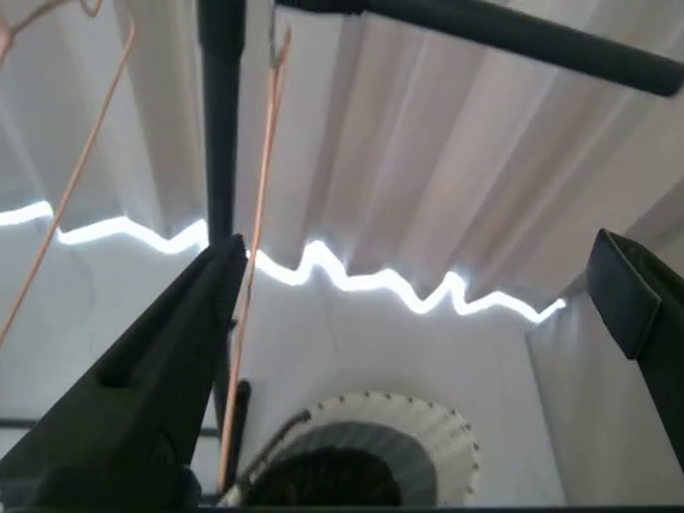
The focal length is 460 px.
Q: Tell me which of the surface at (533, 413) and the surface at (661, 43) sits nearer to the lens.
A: the surface at (661, 43)
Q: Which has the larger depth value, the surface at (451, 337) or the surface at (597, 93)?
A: the surface at (451, 337)
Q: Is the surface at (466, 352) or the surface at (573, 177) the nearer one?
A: the surface at (573, 177)
